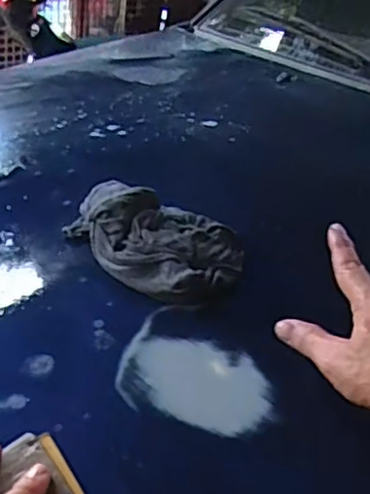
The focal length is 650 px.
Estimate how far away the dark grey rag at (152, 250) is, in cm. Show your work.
Edge pixels: (79, 206), (233, 285)
Actual size ≈ 17.2 cm
Size in the image = √((233 - 79)² + (285 - 206)²) = 173 px
Depth = focal length · actual size / size in the image = 650 · 17.2 / 173 = 64.6 cm
